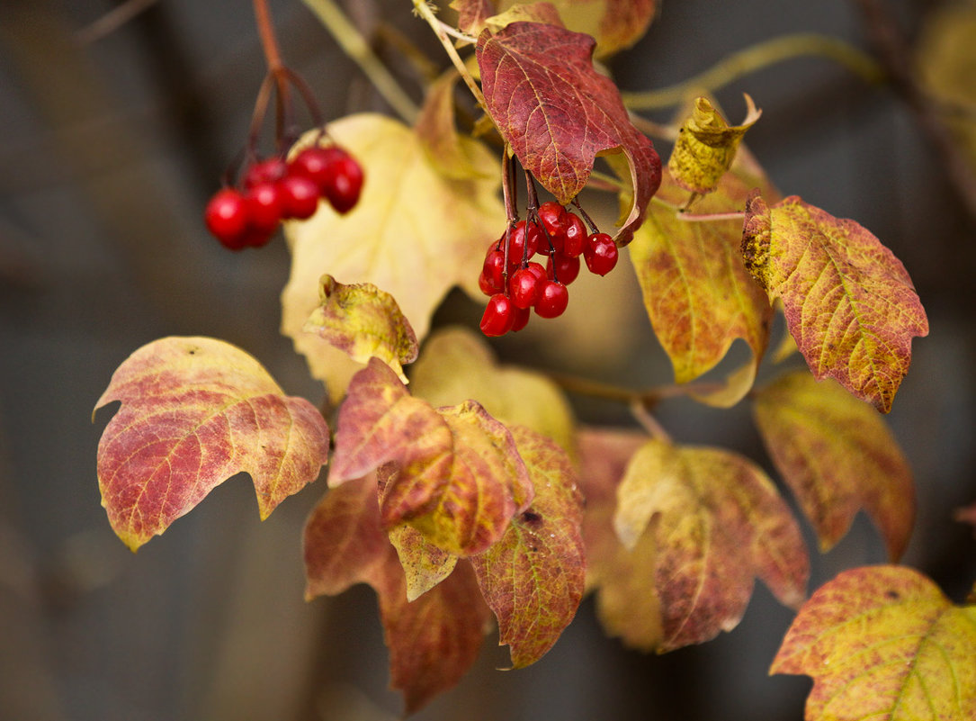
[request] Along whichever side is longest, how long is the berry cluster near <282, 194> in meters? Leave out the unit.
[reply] 0.048
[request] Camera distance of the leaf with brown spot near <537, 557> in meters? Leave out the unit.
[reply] 0.267
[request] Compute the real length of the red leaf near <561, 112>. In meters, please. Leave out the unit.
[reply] 0.050
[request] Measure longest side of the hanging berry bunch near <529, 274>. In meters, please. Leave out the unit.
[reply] 0.035
